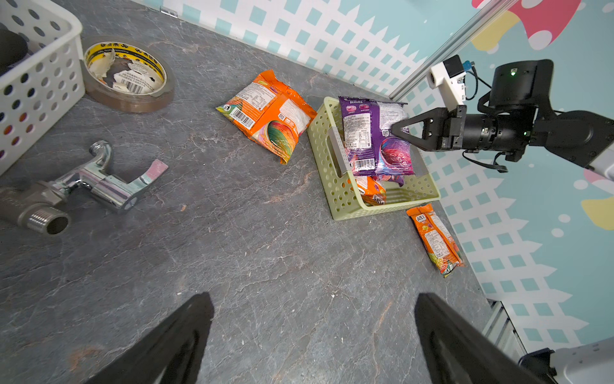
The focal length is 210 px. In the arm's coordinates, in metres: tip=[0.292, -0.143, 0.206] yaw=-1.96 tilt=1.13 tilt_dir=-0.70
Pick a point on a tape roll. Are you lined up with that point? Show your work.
Tape roll: at (126, 101)
Going straight down, the gripper lands at: (213, 323)
Gap right in the image ≈ -0.154 m
Gap up in the image ≈ 0.211 m
Image right, in the arm's axes = (cos(yaw), sin(yaw)) = (cos(-1.96), sin(-1.96)) = (-0.379, -0.925)
Image up, in the arm's axes = (-sin(yaw), cos(yaw)) = (0.925, -0.379)
Move = gap right × image right + gap up × image up = -0.154 × (-0.379, -0.925) + 0.211 × (0.925, -0.379) = (0.254, 0.062) m
Target = tip + move = (0.292, -0.143) + (0.254, 0.062) = (0.546, -0.081) m
Length of the move = √(0.254² + 0.062²) = 0.261 m
Lined up (within 0.02 m)? 0.261 ≥ 0.02, so no
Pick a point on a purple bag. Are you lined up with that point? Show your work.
Purple bag: at (378, 152)
Going straight down, the gripper lands at: (213, 323)
Gap right in the image ≈ 0.210 m
Gap up in the image ≈ 0.252 m
Image right, in the arm's axes = (cos(yaw), sin(yaw)) = (cos(-1.96), sin(-1.96)) = (-0.379, -0.925)
Image up, in the arm's axes = (-sin(yaw), cos(yaw)) = (0.925, -0.379)
Move = gap right × image right + gap up × image up = 0.210 × (-0.379, -0.925) + 0.252 × (0.925, -0.379) = (0.154, -0.290) m
Target = tip + move = (0.292, -0.143) + (0.154, -0.290) = (0.446, -0.433) m
Length of the move = √(0.154² + (-0.290)²) = 0.328 m
Lined up (within 0.02 m)? 0.328 ≥ 0.02, so no
